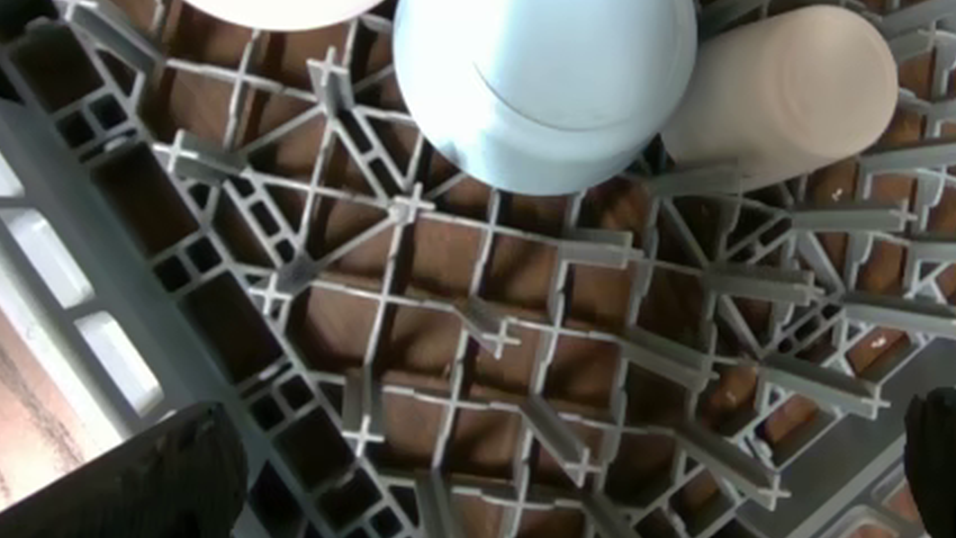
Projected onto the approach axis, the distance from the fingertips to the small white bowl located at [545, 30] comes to 7.0 in.
